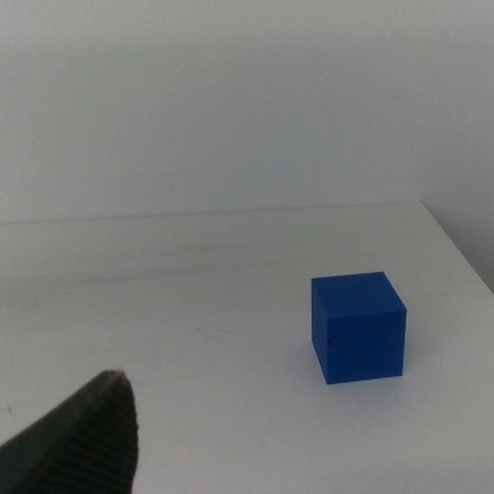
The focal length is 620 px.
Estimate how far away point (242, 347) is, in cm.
44.0
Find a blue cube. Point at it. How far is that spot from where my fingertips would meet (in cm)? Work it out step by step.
Where the fingertips would meet: pixel (328, 411), depth ~ 11.9 cm
Blue cube: pixel (358, 310), depth ~ 38.3 cm
Forward = object depth - fingertip depth = 38.3 - 11.9 = 26.4 cm
Right of the fingertips ~ 3.3 cm
Down from the fingertips ~ 0.9 cm
Total distance = sqrt(forward**2 + right**2 + down**2) = sqrt(26.4**2 + 3.3**2 + 0.9**2) = 26.6 cm
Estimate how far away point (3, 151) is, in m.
0.61
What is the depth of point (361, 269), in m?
0.54
